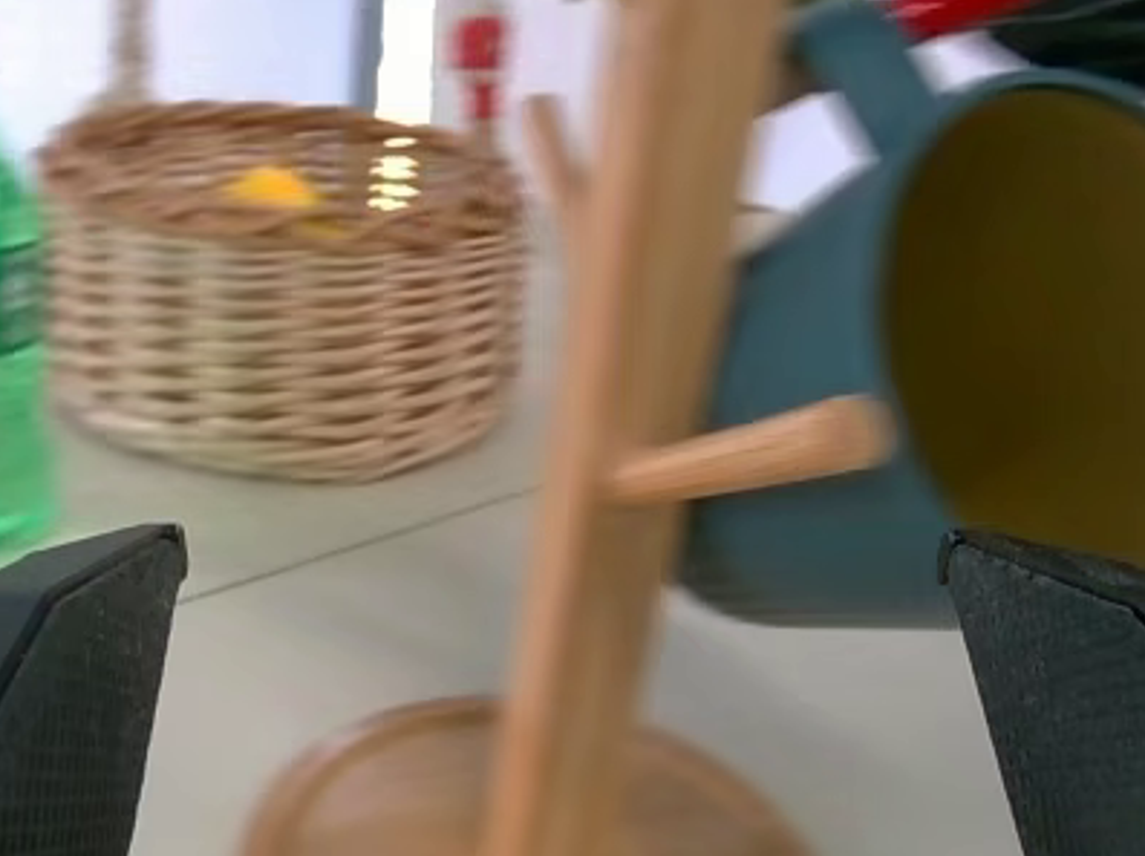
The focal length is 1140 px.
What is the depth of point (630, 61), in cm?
16.6
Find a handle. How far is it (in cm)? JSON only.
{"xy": [852, 44], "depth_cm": 16.9}
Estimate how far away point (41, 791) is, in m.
0.070
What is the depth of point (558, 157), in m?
0.189
